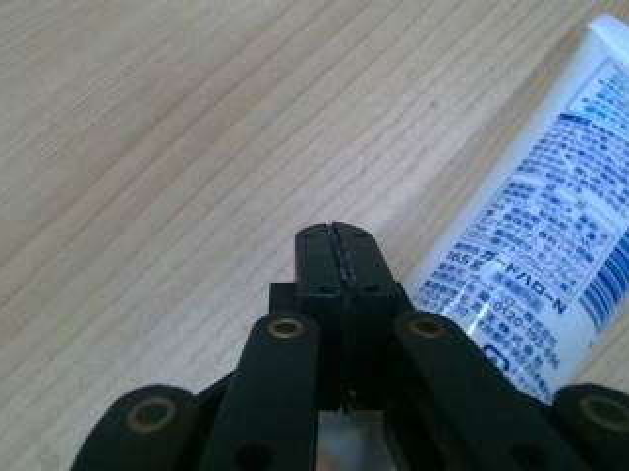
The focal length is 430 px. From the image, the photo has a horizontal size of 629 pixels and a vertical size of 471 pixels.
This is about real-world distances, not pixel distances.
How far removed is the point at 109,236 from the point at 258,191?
0.169 ft

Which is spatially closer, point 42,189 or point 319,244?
point 319,244

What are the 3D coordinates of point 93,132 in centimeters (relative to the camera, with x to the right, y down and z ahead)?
(-7.9, -3.7, 14.7)

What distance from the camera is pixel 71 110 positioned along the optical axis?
150 mm

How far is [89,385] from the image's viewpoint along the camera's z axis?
0.404 ft

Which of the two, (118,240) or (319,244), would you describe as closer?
(319,244)

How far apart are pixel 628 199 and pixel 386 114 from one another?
0.240 feet

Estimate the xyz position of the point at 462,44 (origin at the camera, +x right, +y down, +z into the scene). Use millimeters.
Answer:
(52, -67, 152)

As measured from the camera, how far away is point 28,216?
0.139 m

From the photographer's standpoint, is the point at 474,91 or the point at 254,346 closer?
the point at 254,346

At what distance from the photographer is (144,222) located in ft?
0.450

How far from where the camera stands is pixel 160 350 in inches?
4.94

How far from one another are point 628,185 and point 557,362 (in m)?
0.055

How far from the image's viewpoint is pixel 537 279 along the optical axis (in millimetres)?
117

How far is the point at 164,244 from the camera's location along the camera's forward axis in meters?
0.135

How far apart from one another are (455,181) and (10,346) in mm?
149

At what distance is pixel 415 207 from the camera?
0.445ft

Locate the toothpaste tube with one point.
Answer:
[576,226]
